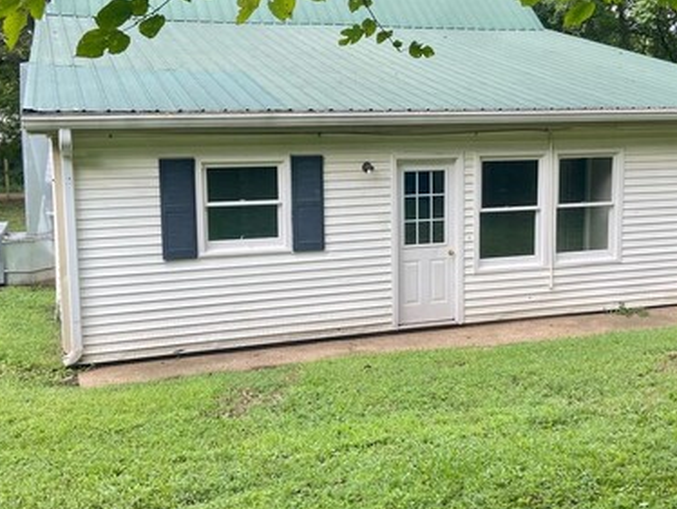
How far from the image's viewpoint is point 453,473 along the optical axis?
442 cm

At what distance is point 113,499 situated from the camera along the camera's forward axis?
4.52 meters

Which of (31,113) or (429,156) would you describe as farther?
(429,156)

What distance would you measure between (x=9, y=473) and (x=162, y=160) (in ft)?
11.7

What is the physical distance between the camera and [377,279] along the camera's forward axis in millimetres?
8686

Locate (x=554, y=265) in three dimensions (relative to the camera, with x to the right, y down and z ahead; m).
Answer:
(2.51, 0.13, 9.18)

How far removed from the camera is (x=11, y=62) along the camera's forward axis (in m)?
21.2

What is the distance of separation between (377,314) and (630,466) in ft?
14.9

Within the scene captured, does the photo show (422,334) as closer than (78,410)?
No

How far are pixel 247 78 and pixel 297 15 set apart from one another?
3.61 metres

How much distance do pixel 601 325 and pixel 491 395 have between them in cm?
323

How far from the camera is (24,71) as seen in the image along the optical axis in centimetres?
1074

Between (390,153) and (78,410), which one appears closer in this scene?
(78,410)

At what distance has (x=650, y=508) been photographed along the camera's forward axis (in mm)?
3833

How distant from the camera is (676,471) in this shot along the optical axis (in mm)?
4267

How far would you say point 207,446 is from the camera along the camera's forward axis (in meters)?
5.31

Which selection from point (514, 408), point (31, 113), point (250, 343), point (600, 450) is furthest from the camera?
point (250, 343)

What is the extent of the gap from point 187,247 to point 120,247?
62cm

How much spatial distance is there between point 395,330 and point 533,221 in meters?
2.04

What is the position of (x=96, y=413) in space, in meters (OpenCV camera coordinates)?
(-1.80, 1.20, 6.16)

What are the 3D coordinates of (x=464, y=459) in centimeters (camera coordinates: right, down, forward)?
(73, 119, 463)

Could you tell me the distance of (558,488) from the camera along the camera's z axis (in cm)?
413

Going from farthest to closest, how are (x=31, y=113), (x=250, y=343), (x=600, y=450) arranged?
(x=250, y=343)
(x=31, y=113)
(x=600, y=450)
